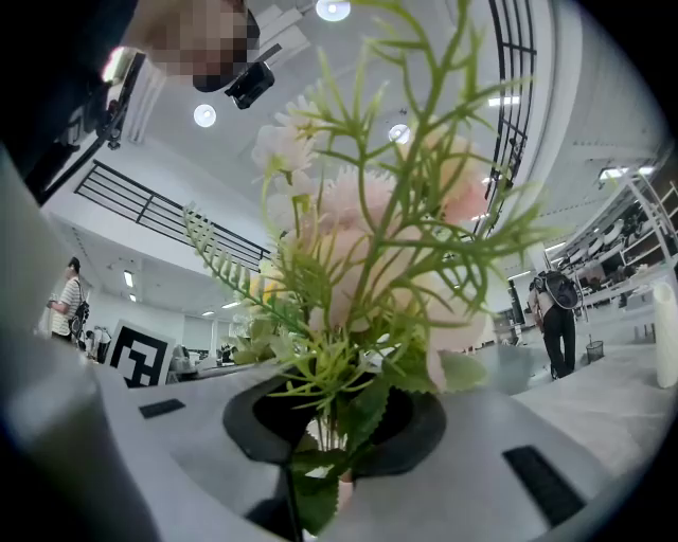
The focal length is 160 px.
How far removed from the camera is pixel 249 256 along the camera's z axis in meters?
3.53

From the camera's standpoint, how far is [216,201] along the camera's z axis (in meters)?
3.04

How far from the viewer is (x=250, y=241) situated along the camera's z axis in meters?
3.60

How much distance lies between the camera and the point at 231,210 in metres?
3.34

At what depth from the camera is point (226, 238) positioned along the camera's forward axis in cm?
310.2

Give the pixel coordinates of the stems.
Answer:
(319, 425)

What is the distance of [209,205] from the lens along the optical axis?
9.449 ft

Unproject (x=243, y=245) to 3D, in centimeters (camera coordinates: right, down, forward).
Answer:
(-226.2, -72.5, 344.5)

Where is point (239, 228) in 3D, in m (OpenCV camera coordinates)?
(-2.394, -1.155, 3.459)

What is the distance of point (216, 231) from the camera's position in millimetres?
2952

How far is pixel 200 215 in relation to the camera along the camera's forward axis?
8.622 feet
